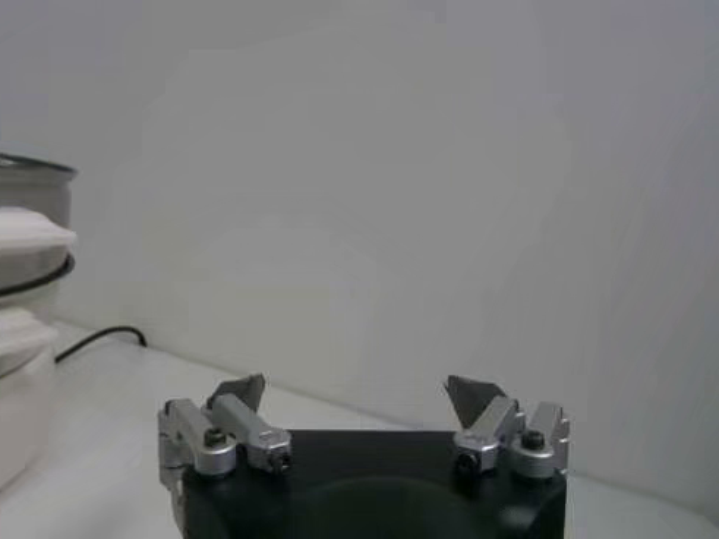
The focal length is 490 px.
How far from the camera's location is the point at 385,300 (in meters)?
0.520

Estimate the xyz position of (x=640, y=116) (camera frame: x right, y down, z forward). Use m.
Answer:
(0.246, -0.134, 0.438)

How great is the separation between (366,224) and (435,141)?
0.108 meters

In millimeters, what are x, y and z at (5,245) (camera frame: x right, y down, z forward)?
(-175, -12, 230)

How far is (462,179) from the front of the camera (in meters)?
0.483

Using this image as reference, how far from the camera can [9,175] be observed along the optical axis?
26.0cm

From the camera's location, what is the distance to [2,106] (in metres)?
0.641

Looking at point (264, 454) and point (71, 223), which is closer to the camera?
point (264, 454)

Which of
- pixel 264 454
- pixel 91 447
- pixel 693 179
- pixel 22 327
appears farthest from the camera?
pixel 693 179

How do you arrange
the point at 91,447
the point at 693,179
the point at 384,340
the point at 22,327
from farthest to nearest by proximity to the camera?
the point at 384,340
the point at 693,179
the point at 91,447
the point at 22,327

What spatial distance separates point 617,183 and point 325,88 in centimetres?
29.7

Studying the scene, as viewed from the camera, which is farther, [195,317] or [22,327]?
[195,317]

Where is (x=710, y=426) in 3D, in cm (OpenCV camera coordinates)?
(32.4, 14.6, 46.1)

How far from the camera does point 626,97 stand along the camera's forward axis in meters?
0.439

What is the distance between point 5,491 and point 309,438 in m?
0.290

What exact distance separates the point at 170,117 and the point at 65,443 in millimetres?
373

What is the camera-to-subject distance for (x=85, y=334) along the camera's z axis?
60.7 cm

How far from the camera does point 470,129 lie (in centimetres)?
47.5

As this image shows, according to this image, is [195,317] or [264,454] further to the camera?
[195,317]

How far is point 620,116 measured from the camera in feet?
1.451

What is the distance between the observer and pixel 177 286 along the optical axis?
585mm

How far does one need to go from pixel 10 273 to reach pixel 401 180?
34.7cm

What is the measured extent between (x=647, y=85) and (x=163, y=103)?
1.659 feet
